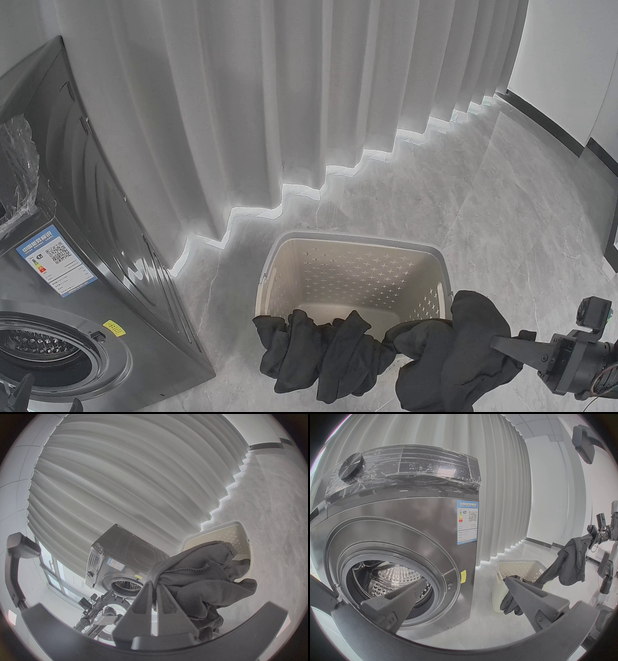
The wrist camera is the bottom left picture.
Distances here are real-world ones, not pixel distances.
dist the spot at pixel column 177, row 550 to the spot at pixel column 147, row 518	54.4 centimeters
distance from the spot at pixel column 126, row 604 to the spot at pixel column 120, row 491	110.4 centimeters
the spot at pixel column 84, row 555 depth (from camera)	92.7 centimeters
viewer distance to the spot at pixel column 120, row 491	70.0 centimeters
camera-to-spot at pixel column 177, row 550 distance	100.8 centimeters
